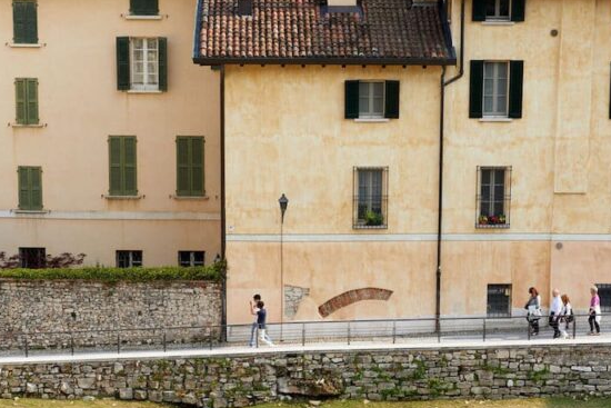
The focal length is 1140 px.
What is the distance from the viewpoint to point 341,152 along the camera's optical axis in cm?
3532

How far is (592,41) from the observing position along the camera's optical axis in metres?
35.0

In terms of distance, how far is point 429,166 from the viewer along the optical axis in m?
35.4

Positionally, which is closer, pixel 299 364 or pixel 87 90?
pixel 299 364

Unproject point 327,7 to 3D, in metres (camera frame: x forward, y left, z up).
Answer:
(36.14, -0.69, 6.18)

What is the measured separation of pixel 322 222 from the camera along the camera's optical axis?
35488 mm

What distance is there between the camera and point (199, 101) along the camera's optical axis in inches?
1554

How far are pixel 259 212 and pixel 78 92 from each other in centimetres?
872

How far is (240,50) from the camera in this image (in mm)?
34431

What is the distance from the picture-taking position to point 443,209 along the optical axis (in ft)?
117

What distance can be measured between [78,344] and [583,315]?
52.0 ft

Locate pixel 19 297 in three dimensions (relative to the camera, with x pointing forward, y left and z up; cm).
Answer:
(3528, 869, -285)

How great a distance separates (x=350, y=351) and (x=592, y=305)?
7.71 m

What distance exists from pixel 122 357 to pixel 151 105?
10011 mm

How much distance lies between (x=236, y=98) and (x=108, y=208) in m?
7.59

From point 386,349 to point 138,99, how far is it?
12879 mm

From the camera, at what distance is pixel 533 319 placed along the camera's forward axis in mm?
34165

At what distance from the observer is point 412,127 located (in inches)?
1389

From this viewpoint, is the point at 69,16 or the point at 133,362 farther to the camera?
the point at 69,16

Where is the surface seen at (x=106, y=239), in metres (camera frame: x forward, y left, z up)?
(40.07, 6.90, -1.24)
